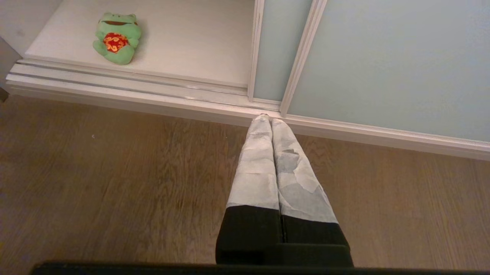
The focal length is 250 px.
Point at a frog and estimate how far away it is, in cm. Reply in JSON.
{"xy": [116, 37], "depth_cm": 72.7}
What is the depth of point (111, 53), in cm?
72.2
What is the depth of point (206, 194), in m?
0.686
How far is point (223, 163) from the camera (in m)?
0.729
